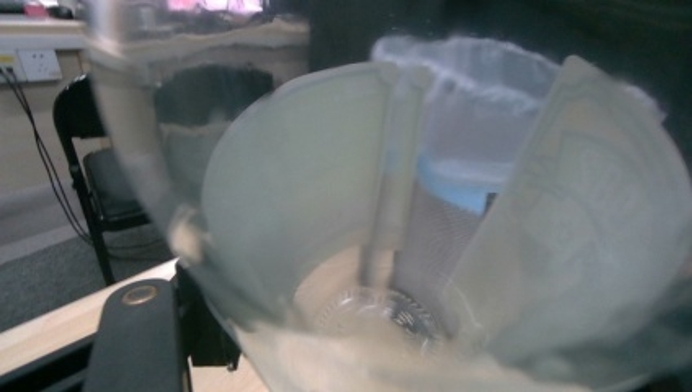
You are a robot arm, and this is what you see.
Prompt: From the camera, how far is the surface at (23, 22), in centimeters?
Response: roughly 101.4 cm

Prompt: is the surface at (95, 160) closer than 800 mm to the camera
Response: no

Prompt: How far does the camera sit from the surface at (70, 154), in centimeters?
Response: roughly 78.7 cm

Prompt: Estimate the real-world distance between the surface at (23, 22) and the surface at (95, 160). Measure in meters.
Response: roughly 0.441 m

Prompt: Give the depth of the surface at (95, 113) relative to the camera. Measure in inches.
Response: roughly 29.0 in

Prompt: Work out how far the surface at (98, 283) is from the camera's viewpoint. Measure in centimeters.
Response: roughly 117.2 cm

